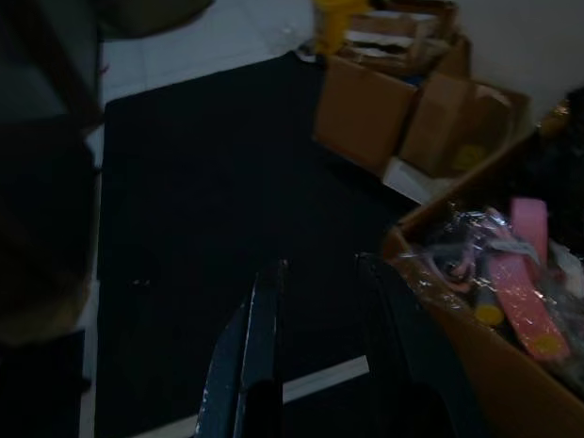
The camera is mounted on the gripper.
Question: Tell me the distance from the viewpoint to pixel 79,375. Answer in centimeters. Round it.
Answer: ~81 cm

Question: i need the depth for pixel 87,246
Answer in centimeters. Round it.
Answer: ~102 cm

Question: Give the depth of pixel 396,341 relative to the camera. Answer in centimeters. Round it.
Answer: ~8 cm

Question: What distance is there between pixel 407,87 and pixel 91,231? Answer in centimeters. Round it.
Answer: ~89 cm

Question: Is the separation between pixel 407,87 and the camera under 180 cm?
Answer: yes

Question: Depth estimate for pixel 409,157, please. Answer in centimeters. Round it.
Answer: ~88 cm

Question: Which is closer to where the photo was taken from, pixel 527,215 or pixel 91,231?
Answer: pixel 527,215

